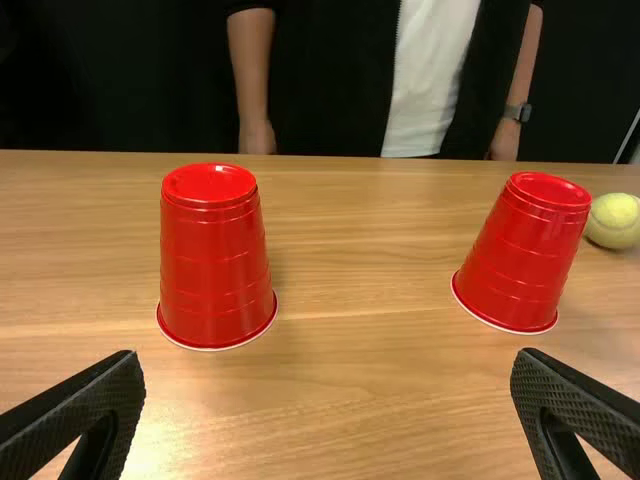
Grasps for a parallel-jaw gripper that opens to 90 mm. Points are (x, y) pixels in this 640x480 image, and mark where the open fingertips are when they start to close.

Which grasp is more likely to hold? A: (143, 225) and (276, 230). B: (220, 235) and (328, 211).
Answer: A

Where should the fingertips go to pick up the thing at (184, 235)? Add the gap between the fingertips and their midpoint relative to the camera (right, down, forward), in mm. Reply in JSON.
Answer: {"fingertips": [[143, 230], [277, 223]], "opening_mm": 90, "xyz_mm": [-77, -8, 271]}

